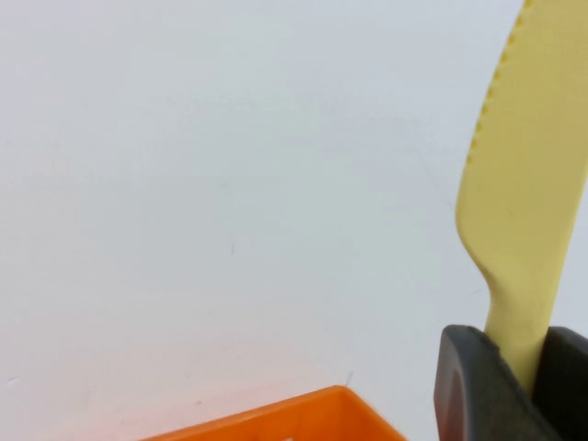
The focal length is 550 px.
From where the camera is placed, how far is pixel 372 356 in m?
0.426

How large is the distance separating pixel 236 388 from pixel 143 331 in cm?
7.6

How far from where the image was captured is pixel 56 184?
30.5 centimetres

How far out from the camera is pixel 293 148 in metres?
0.348

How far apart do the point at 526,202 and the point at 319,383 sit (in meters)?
0.328

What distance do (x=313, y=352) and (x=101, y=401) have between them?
14.4 centimetres

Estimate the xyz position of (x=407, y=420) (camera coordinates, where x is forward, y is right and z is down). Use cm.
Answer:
(45.5, 9.6, 15.9)

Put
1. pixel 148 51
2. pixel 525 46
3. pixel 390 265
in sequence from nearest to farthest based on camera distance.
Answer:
pixel 525 46 → pixel 148 51 → pixel 390 265

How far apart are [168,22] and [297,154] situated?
0.107 metres

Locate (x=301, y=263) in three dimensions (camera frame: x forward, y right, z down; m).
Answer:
(0.375, 0.008, 0.025)

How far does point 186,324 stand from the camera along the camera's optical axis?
0.353 meters

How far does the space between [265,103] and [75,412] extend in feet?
0.731

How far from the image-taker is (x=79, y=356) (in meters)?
0.335

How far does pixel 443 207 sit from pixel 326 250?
0.331 ft

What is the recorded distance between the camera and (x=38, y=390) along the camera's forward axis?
1.083 ft

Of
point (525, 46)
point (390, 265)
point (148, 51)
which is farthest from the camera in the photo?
point (390, 265)

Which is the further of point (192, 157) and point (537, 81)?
point (192, 157)

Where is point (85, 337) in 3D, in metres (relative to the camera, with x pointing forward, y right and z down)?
(0.334, -0.122, 0.067)

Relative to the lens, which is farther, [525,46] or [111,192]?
[111,192]

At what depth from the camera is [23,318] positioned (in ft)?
1.034

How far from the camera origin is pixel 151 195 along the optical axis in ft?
1.083

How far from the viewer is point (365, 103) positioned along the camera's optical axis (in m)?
0.362
